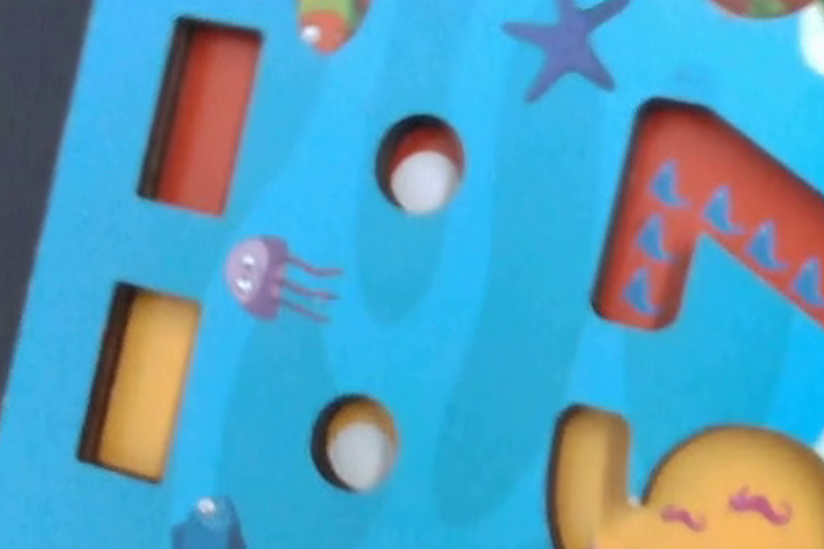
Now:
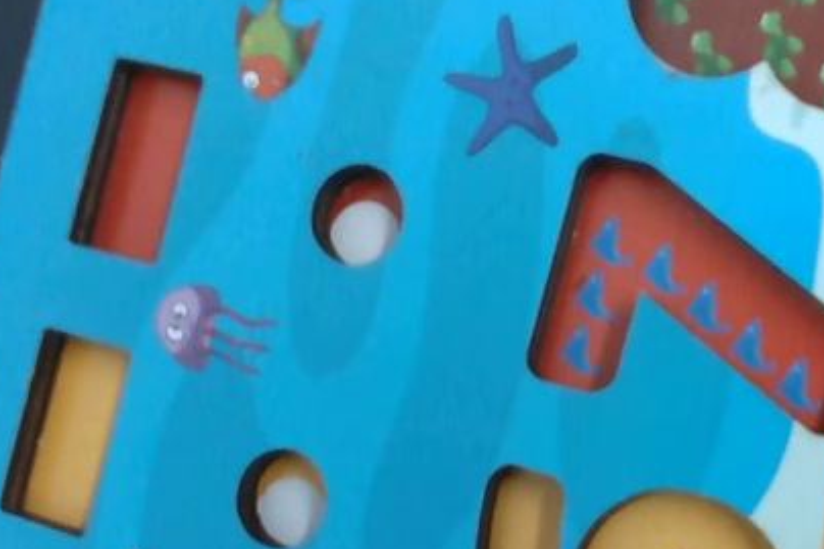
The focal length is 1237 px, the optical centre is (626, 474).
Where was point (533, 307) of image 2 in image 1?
[595, 250]
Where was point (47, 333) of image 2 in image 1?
[118, 286]
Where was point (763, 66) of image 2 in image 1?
[815, 7]
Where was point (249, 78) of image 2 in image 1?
[310, 32]
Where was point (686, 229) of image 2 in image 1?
[744, 170]
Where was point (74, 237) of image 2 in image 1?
[141, 192]
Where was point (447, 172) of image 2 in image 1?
[507, 120]
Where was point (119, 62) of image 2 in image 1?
[180, 19]
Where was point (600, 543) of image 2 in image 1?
[666, 479]
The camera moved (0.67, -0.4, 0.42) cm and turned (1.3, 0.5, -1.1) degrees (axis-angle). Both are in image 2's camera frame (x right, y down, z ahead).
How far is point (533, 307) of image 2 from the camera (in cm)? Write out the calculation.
In image 1: (595, 250)
Lens distortion: small
With the camera's turn undone = (595, 250) rotated by (-1.3, -0.5, 1.1) degrees = (588, 278)
Disparity in x = 588 - 533 = 55 px
Pixels from centre = 588 - 626 = -38 px
Depth = (focal length * move right - pixels from centre * move ahead) / disparity = (1237 * 0.67 - (-38) * 0.42) / 55 = (828.79 - (-15.96)) / 55 = 844.75 / 55 = 15.4 cm
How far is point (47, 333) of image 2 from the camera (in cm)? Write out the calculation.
In image 1: (118, 286)
Lens distortion: small
With the camera's turn undone = (118, 286) rotated by (-1.3, -0.5, 1.1) degrees = (110, 304)
Disparity in x = 110 - 47 = 63 px
Pixels from centre = 110 - 626 = -516 px
Depth = (focal length * move right - pixels from centre * move ahead) / disparity = (1237 * 0.67 - (-516) * 0.42) / 63 = (828.79 - (-216.72)) / 63 = 1045.51 / 63 = 16.6 cm
